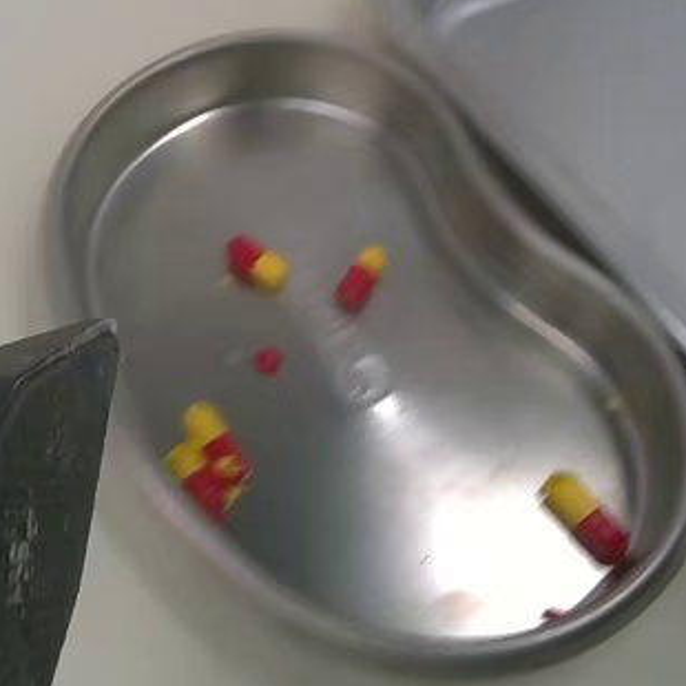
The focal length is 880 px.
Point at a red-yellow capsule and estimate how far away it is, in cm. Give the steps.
Pixel: (565, 496)
Edges: (550, 479), (623, 559)
Size in pixels = √((623 - 550)² + (559 - 479)²) = 108 px
True size ≈ 2.2 cm
Distance = focal length · true size / size in pixels = 880 · 2.2 / 108 = 17.9 cm
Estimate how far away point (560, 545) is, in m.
0.183
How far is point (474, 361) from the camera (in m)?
0.209
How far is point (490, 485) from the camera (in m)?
0.192
